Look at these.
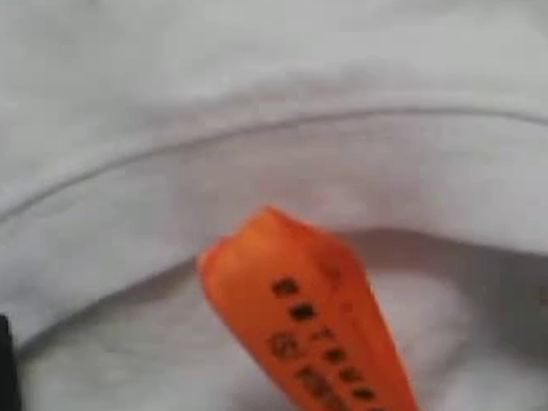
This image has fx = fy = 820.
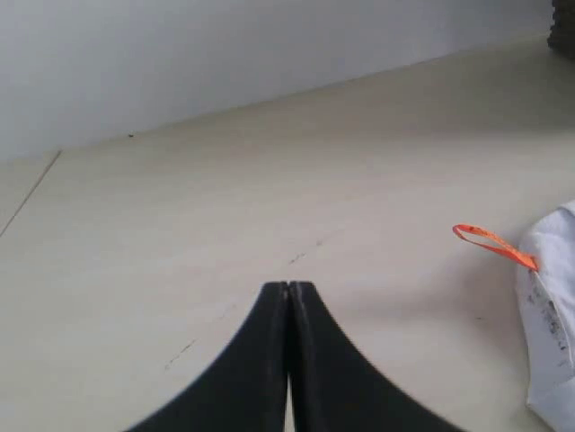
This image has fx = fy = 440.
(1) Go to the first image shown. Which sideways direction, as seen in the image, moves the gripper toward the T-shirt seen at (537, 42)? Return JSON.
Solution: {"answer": "right"}
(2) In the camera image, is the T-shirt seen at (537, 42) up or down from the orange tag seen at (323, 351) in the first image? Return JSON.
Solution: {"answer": "up"}
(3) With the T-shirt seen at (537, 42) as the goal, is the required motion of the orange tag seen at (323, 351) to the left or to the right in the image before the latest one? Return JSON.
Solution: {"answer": "right"}
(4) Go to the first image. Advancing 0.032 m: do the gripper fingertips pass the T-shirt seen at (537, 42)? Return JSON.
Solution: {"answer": true}
